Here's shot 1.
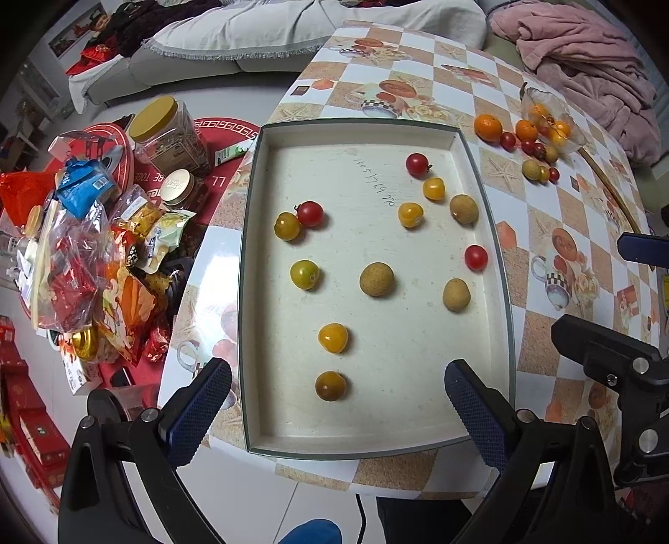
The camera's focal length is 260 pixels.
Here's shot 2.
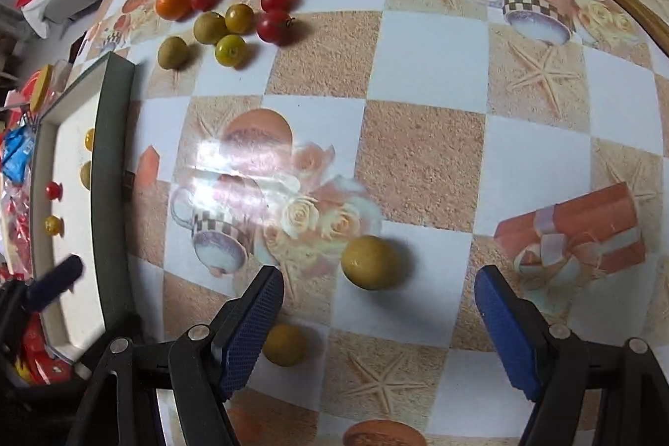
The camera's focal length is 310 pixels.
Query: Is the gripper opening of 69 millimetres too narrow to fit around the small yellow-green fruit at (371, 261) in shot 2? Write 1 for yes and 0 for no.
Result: 0
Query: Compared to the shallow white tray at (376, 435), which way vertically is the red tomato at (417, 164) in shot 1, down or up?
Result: up
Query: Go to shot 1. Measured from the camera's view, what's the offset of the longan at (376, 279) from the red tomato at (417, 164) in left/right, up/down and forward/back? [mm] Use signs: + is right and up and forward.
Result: -47, -111, -30
